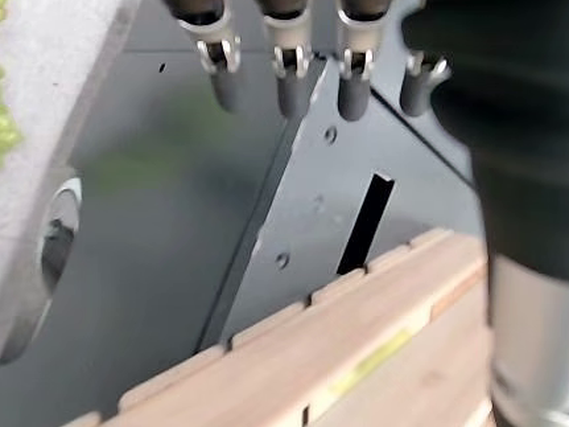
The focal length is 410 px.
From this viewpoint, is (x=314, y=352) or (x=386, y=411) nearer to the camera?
(x=386, y=411)

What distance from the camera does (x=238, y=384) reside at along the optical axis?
20.8 centimetres

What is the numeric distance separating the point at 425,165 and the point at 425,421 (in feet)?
0.788

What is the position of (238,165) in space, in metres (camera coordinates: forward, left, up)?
(0.294, 0.031, 0.033)

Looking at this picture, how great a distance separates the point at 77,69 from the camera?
600mm

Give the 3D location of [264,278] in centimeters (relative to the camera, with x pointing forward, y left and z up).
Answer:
(26.1, 1.2, -4.1)

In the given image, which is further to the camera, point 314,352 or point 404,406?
point 314,352

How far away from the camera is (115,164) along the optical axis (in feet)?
1.443

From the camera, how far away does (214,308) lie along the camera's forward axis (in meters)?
0.256

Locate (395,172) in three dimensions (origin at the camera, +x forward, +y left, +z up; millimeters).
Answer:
(336, -92, 34)

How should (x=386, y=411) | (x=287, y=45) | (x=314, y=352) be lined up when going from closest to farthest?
(x=287, y=45) → (x=386, y=411) → (x=314, y=352)

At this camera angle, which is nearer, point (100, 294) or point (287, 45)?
point (287, 45)

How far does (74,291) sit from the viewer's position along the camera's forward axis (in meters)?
0.405

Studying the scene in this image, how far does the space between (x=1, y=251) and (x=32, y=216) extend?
55mm

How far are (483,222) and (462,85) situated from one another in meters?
0.024

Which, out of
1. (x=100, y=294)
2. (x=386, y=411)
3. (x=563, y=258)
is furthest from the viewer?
(x=100, y=294)

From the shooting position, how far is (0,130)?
20.35 inches

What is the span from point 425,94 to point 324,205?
5.55 inches

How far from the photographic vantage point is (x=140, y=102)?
451mm

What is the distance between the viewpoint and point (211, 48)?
0.135m

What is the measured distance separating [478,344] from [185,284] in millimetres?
191

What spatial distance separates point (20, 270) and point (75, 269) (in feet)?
0.723

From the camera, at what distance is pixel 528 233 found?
0.060 metres
